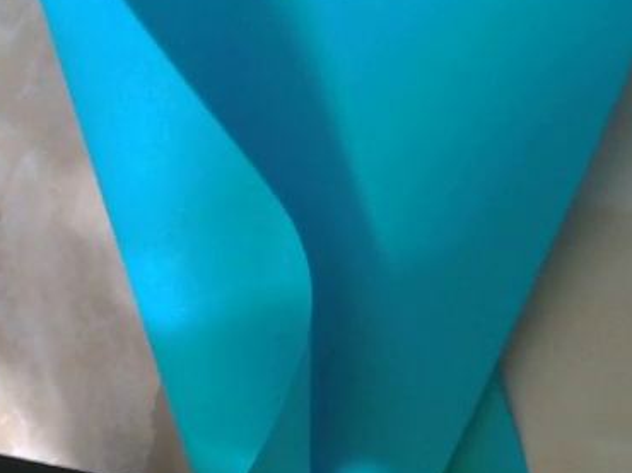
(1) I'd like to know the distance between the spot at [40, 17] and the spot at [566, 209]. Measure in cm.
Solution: 12.5 cm
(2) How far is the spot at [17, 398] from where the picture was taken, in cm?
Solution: 20.2 cm
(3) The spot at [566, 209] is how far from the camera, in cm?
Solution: 7.4 cm
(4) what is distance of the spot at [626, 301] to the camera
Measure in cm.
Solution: 7.6 cm
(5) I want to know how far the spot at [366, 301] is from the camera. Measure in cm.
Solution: 8.3 cm
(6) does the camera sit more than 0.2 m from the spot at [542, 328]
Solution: No
